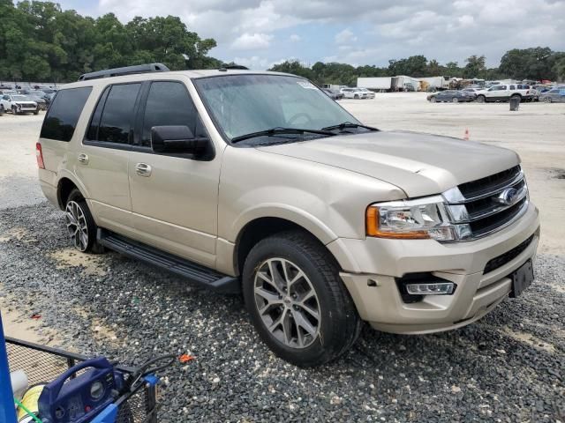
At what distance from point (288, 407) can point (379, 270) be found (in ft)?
3.15

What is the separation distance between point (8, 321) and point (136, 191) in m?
1.48

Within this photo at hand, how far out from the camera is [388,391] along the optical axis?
281 centimetres

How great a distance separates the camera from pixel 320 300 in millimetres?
2771

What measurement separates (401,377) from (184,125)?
7.74ft

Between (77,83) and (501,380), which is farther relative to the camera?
(77,83)

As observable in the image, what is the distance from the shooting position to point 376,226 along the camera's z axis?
2.53 meters

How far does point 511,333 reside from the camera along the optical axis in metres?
3.39

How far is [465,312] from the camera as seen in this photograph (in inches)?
102

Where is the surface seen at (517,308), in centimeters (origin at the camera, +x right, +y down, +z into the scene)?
(189, 78, 376)

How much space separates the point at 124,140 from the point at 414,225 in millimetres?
2858

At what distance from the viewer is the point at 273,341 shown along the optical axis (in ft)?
10.3

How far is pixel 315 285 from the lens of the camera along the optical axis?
2.77m

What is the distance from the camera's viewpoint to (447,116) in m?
29.6

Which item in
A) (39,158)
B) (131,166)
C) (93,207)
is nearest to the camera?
(131,166)

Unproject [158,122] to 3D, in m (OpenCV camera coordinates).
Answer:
(-1.05, -0.76, 3.95)

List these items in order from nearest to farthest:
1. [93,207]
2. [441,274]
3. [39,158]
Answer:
[441,274] → [93,207] → [39,158]

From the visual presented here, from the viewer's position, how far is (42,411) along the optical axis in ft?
6.05

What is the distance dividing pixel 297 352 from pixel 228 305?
1.17m

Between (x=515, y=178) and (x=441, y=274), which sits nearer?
(x=441, y=274)

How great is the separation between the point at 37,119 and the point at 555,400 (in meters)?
33.1

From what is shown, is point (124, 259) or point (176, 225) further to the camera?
point (124, 259)

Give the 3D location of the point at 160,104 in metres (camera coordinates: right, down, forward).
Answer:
(-1.04, -0.91, 3.97)
